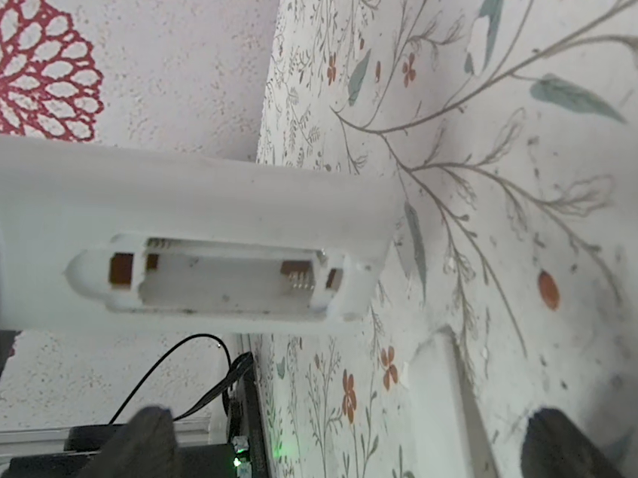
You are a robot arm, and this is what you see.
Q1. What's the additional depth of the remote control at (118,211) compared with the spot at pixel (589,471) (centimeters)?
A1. 4.2 centimetres

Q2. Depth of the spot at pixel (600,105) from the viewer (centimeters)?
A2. 9.6 centimetres

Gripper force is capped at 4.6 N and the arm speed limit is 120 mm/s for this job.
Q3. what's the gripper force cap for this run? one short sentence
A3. The gripper force cap is 4.6 N.

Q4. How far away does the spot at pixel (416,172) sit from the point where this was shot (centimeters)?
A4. 17.5 centimetres

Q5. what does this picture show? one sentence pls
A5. A close-up wrist-camera view of a pale handheld device with an empty, open battery slot over a floral-print surface.

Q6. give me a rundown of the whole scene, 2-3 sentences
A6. A pale handheld device, probably a remote, is in view with its battery compartment open and empty, showing the metal contacts and spring. Under it is a surface with a leaf-and-flower print, with a loose pale strip lying on it. A black device with a green light and black cables are in the background, near a textured wall with a red lacy pattern.

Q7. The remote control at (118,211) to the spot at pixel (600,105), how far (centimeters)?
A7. 10.8 centimetres

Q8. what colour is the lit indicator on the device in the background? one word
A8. Green

